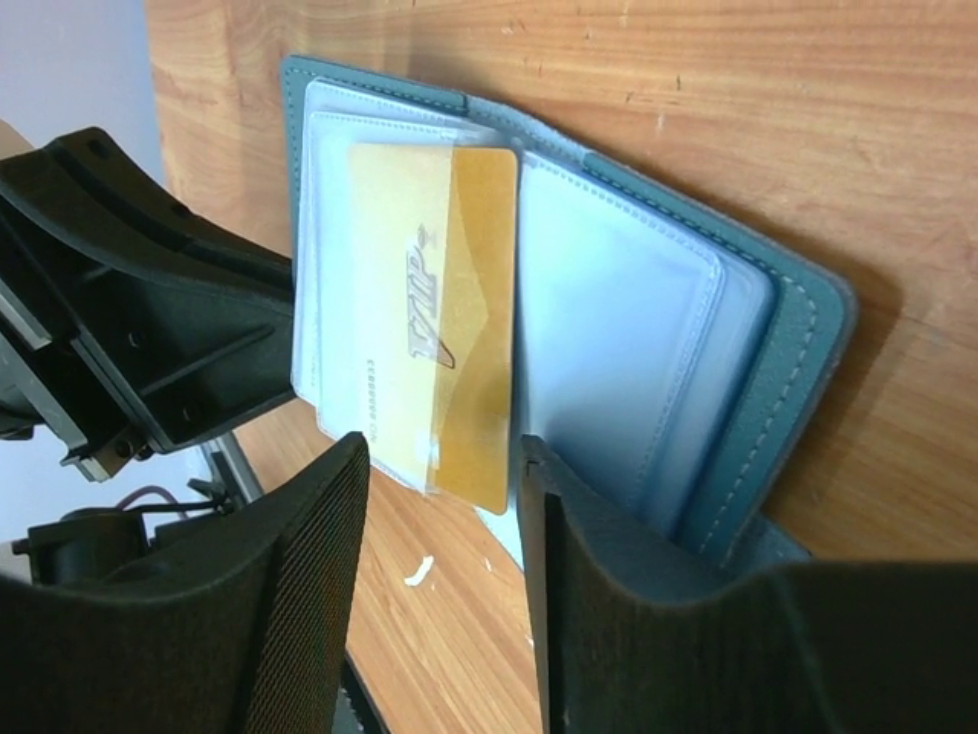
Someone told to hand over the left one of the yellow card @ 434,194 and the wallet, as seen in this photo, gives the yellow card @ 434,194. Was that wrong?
no
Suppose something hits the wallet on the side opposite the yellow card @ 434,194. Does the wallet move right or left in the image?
left
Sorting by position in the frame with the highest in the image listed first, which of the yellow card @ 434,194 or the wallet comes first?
the yellow card
